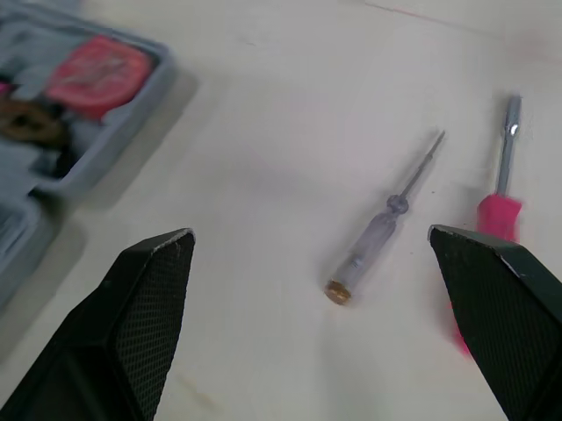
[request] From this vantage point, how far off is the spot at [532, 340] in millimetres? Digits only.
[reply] 61
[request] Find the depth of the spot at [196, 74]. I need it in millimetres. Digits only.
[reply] 242
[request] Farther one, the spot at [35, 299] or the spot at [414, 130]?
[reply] spot at [414, 130]
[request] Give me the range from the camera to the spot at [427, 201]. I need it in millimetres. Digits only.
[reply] 199
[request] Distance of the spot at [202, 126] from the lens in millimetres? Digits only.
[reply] 222
